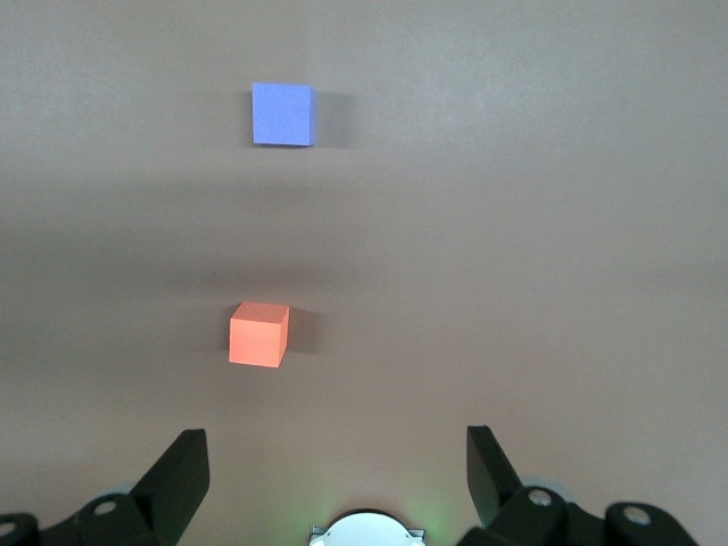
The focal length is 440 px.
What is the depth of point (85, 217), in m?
0.545
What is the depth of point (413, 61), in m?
0.491
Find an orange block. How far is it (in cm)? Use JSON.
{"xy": [258, 324], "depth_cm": 52.8}
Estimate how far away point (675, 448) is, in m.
0.653
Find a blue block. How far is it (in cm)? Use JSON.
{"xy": [284, 107], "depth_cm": 45.2}
